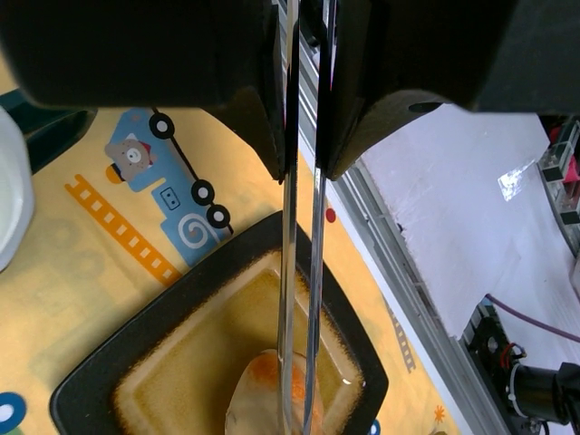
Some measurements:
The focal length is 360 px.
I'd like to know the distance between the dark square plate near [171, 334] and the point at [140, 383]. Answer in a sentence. My estimate is 3.2 centimetres.
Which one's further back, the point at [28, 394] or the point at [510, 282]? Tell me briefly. The point at [510, 282], I'd say.
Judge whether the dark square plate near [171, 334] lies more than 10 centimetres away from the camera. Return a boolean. true
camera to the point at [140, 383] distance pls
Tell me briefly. About 20.9 centimetres from the camera.
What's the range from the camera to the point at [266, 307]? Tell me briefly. Around 27.3 centimetres.
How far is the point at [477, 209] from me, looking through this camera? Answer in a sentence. The point at [477, 209] sits about 52.6 centimetres away.
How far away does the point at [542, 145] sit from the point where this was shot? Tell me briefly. Close to 76.5 centimetres.
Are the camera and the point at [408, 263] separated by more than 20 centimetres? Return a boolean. true
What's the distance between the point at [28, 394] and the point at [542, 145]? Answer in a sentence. They're about 93.2 centimetres apart.
